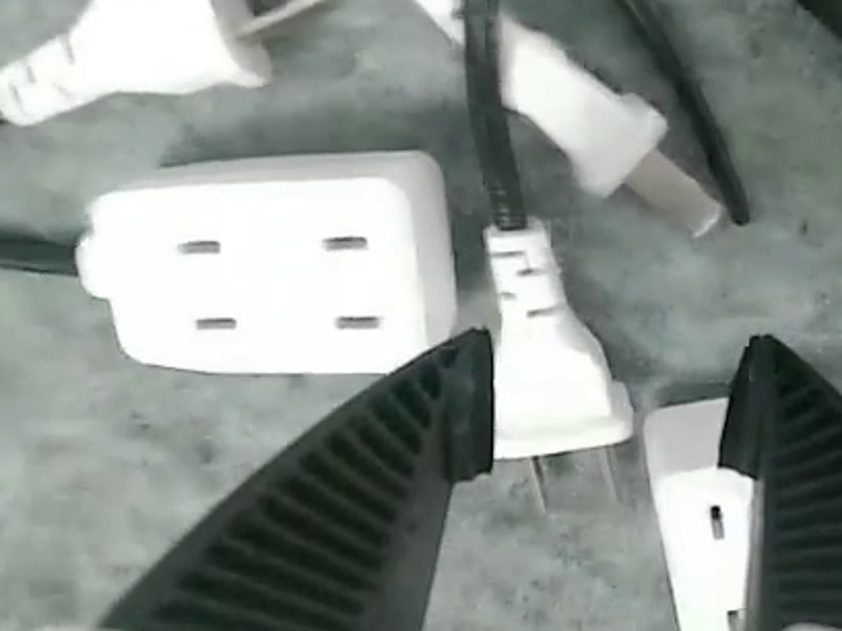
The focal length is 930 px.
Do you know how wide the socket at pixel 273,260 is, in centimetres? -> Around 3.4 centimetres, I'd say.
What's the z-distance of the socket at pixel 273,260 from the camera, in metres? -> The depth is 0.142 metres.
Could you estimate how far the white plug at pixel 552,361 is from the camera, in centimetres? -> Its depth is about 15.7 centimetres.
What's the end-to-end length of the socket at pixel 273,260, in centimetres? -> Around 5.7 centimetres long.
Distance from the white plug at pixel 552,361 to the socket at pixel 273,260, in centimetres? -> Estimated: 4.8 centimetres.
